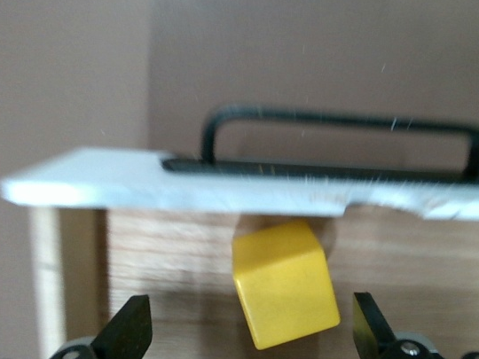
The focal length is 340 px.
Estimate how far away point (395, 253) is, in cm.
22.5
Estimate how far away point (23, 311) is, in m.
0.335
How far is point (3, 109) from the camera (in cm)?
28.8
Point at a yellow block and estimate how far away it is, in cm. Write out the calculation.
Location: (281, 275)
Edges: (267, 228), (300, 337)
Size in the image = √((300 - 267)² + (337 - 228)²) = 114 px
Actual size ≈ 6.2 cm
Distance from the camera = focal length × actual size / size in the image = 340 × 6.2 / 114 = 18.5 cm
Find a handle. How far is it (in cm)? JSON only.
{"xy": [476, 168], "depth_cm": 19.1}
